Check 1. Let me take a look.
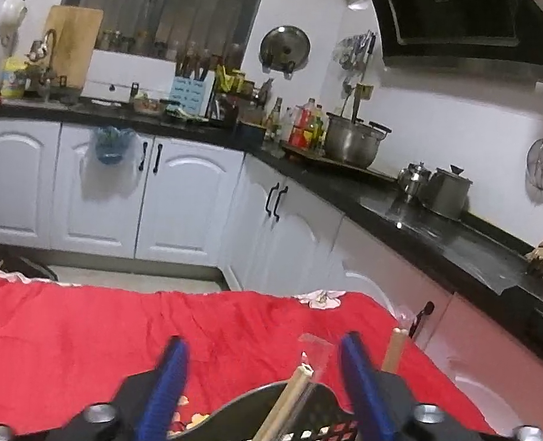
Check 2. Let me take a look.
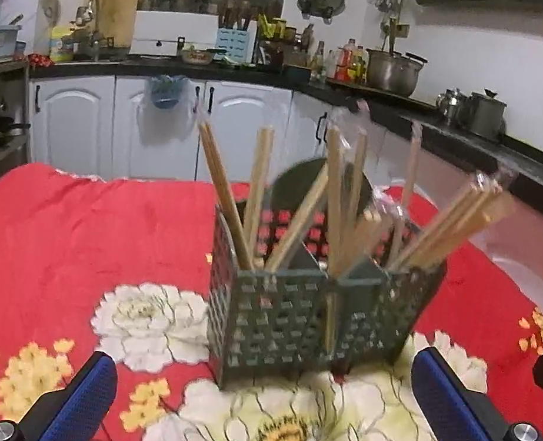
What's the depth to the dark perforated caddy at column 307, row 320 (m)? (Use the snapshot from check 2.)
0.25

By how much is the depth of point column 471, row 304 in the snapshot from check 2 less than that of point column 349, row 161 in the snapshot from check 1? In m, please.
0.96

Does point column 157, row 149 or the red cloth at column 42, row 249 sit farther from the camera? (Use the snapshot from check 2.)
point column 157, row 149

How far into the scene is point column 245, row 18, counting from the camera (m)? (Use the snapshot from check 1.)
1.97

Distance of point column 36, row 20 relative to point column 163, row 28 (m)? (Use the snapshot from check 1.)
0.76

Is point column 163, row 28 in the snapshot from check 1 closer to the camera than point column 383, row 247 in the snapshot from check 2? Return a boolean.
False

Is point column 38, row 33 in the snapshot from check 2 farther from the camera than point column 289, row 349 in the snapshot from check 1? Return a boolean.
True

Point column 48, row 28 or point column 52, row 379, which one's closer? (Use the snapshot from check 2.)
point column 52, row 379

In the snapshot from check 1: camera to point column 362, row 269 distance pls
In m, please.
0.81

